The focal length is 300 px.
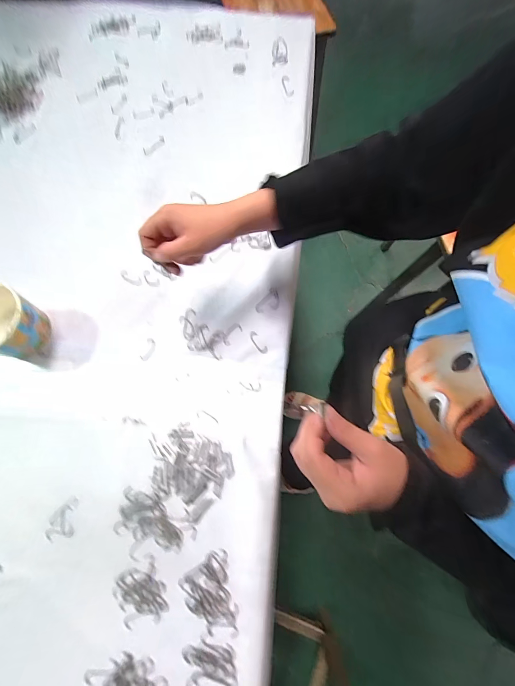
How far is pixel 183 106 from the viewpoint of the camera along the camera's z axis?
554 mm

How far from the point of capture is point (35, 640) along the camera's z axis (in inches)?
13.78

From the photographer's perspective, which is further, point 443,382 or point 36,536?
point 36,536

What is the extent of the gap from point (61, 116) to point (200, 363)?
0.558 m

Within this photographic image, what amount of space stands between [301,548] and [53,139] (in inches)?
53.55

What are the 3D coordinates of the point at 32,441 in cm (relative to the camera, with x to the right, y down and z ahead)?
(-31.1, 13.7, 41.0)

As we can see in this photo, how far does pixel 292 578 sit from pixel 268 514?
0.876m

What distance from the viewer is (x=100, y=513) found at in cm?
38.3

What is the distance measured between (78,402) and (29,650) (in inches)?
11.26

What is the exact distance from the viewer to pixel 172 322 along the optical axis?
0.448m

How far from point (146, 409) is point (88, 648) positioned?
27.6 centimetres

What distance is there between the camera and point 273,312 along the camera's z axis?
1.479ft

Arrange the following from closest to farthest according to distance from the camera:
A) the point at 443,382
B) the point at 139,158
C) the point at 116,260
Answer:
the point at 443,382 < the point at 116,260 < the point at 139,158

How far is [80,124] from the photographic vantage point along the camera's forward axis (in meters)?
0.555

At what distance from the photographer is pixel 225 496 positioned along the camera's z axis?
386 mm

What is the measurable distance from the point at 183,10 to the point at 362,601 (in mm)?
1703

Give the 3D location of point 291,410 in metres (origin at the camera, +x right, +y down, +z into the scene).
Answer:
(0.125, 0.253, 1.105)

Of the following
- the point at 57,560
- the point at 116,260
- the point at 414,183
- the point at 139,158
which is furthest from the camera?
the point at 139,158

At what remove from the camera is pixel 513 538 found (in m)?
0.163

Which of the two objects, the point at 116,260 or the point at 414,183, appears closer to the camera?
the point at 414,183

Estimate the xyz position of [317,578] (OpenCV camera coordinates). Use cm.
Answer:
(21.1, 82.6, 104.0)

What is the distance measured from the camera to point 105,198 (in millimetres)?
523

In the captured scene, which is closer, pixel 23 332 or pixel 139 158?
pixel 23 332
